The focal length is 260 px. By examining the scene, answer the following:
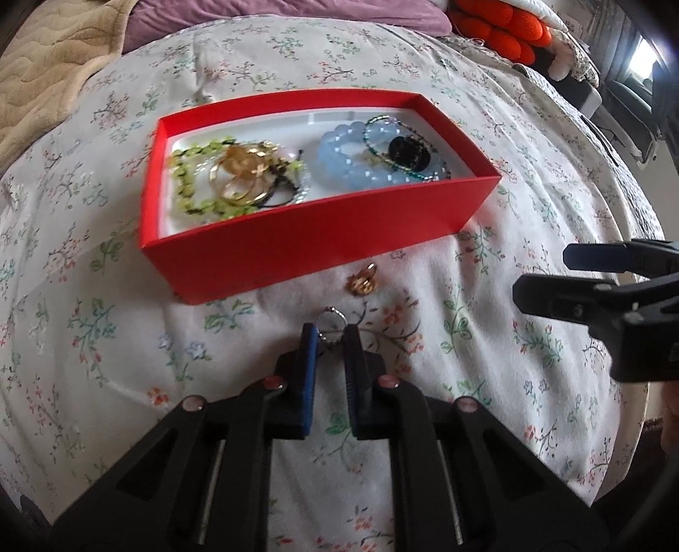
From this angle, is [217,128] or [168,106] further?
[168,106]

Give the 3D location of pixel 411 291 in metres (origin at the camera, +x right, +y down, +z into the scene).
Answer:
(0.045, 0.013, 0.138)

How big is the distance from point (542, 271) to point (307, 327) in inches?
7.23

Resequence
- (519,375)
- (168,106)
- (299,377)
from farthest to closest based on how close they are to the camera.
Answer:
(168,106), (519,375), (299,377)

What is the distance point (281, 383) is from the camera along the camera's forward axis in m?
0.077

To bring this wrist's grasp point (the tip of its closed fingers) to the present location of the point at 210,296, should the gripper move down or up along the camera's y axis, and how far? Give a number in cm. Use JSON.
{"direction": "up", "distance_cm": 2.1}

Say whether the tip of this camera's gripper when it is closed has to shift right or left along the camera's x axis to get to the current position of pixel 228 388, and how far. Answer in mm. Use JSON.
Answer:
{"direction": "left", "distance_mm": 46}

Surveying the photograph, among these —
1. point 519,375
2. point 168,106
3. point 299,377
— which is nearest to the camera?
point 299,377

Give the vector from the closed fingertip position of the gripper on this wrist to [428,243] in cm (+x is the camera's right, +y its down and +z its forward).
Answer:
(6.3, -5.0, 2.5)

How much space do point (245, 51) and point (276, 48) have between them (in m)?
0.038

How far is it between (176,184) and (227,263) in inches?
1.88

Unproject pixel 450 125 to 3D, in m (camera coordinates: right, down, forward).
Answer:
(0.081, -0.094, 0.141)

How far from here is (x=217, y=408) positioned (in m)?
0.068

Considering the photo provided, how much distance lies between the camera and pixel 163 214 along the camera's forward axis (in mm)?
93

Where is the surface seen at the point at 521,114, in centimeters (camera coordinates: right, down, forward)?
(32.8, -26.0, 29.5)

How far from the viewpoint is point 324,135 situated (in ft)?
0.441

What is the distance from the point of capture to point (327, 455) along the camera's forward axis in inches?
3.86

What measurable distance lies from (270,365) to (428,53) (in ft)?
1.523

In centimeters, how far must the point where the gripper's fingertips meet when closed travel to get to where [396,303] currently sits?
3.9

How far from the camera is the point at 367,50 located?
264 millimetres

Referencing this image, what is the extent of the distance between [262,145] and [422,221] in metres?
0.094

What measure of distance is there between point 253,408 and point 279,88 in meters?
0.277

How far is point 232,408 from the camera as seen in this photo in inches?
2.73

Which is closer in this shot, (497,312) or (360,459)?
(360,459)

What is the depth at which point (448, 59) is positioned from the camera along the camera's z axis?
11.56 inches

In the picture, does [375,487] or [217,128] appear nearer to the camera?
[375,487]

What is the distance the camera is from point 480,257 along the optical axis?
0.153 m
